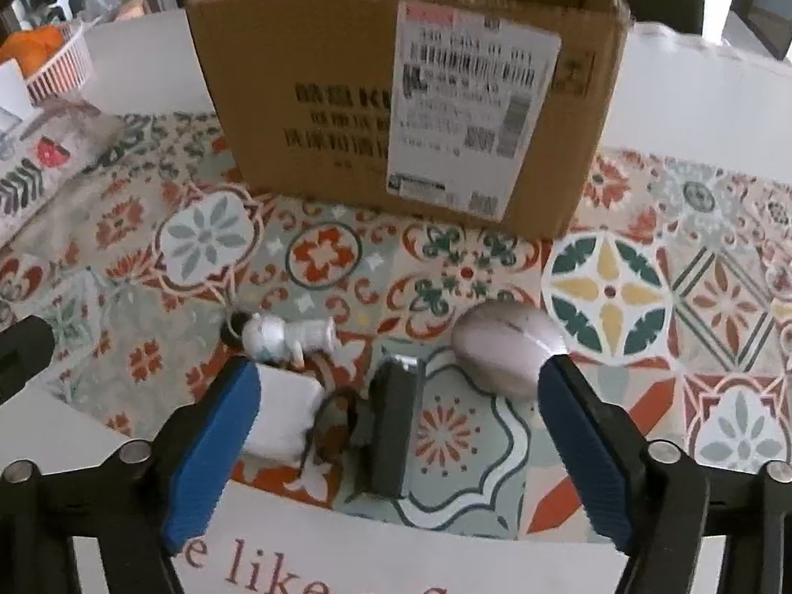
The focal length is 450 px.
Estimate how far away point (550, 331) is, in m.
0.213
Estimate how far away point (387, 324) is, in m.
0.251
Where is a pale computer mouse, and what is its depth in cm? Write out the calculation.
Location: (504, 346)
Opposite edges: (478, 385), (532, 306)
Apparent span = √((532 − 478)² + (385 − 306)²) = 96 px
Physical span ≈ 4.9 cm
Distance = focal length × physical span ÷ apparent span = 450 × 4.9 ÷ 96 = 23.0 cm
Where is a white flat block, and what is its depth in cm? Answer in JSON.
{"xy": [286, 415], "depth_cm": 19.4}
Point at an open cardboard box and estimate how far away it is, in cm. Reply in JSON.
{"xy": [413, 85], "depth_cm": 21.1}
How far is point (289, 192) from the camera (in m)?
0.310
